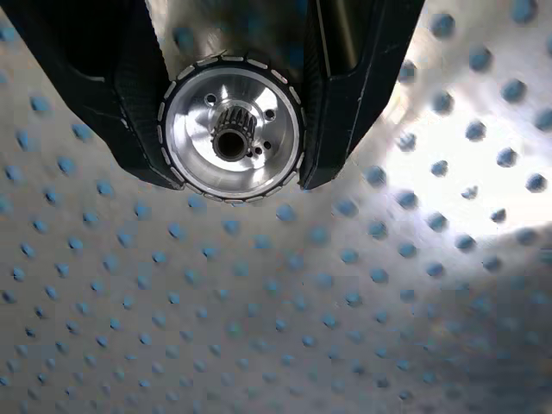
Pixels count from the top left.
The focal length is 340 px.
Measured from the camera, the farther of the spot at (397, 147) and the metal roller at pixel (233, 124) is the spot at (397, 147).
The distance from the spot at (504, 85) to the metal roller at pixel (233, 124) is 0.086 meters.
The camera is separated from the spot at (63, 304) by 0.149 meters.
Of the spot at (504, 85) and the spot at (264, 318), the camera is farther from the spot at (264, 318).
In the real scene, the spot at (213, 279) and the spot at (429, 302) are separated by 0.090 meters, point to point.
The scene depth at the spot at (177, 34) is 0.102 meters.
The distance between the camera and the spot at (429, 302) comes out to 0.141 meters.
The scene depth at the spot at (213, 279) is 0.141 meters.
